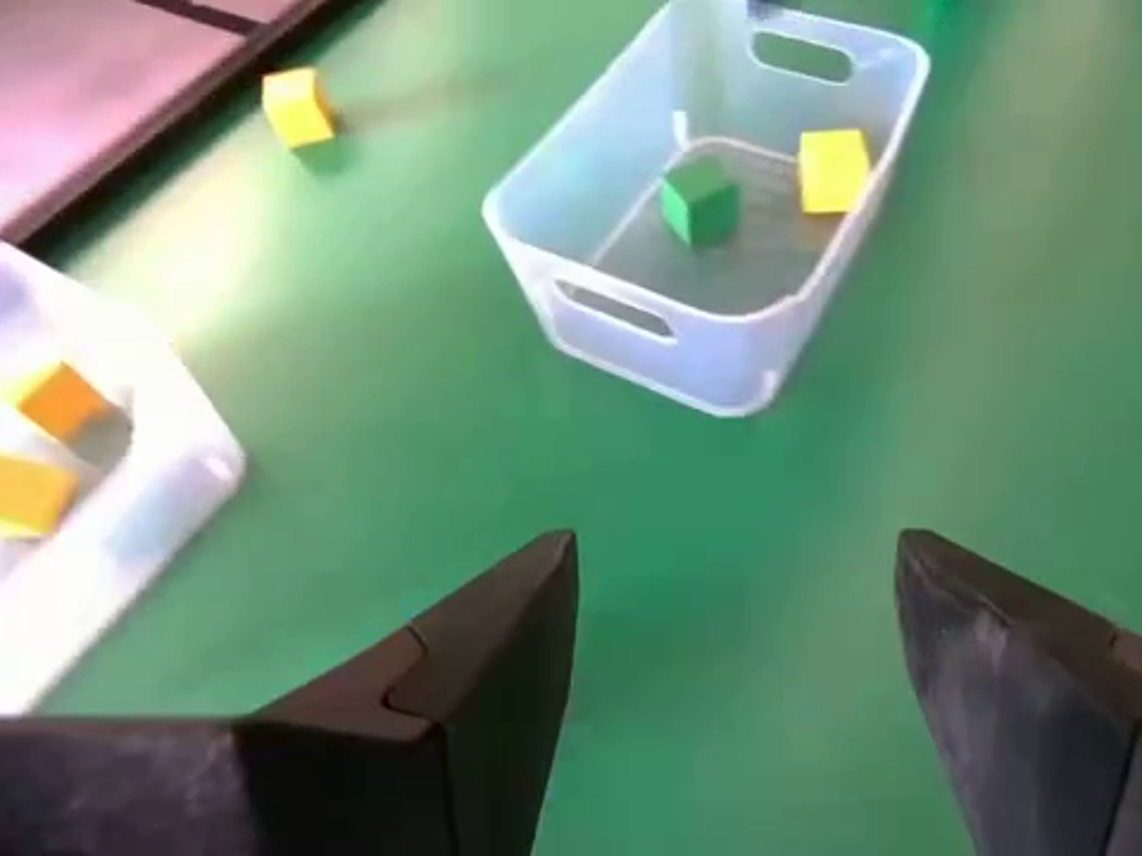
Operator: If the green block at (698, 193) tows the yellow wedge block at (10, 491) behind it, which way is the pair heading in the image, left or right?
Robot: Right
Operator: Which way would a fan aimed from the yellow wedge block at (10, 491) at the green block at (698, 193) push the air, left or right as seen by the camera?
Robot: Right
